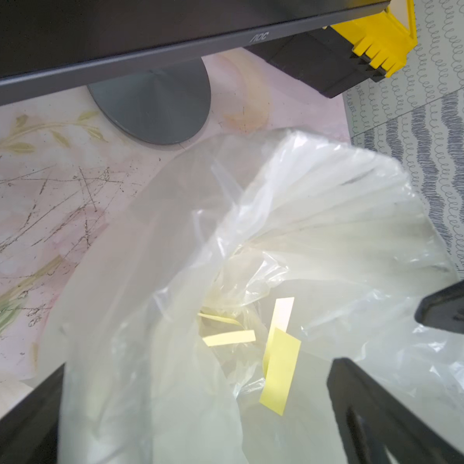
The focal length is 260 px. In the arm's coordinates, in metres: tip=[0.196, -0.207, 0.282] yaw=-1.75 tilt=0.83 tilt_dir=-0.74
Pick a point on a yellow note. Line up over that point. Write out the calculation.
Yellow note: at (282, 348)
Spot straight below the gripper: (99, 314)
Gap right in the image: about 0.141 m
Gap up in the image: about -0.024 m
Image right, in the arm's axes = (cos(yaw), sin(yaw)) = (cos(-1.75), sin(-1.75)) = (-0.178, -0.984)
Image up, in the arm's axes = (-sin(yaw), cos(yaw)) = (0.984, -0.178)
Move = gap right * image right + gap up * image up = 0.141 * (-0.178, -0.984) + (-0.024) * (0.984, -0.178) = (-0.049, -0.134) m
Target = tip + move = (0.196, -0.207) + (-0.049, -0.134) = (0.147, -0.341) m
Distance to move = sqrt((-0.049)^2 + (-0.134)^2) = 0.143 m
Already lined up (within 0.02 m)? 0.143 >= 0.02, so no
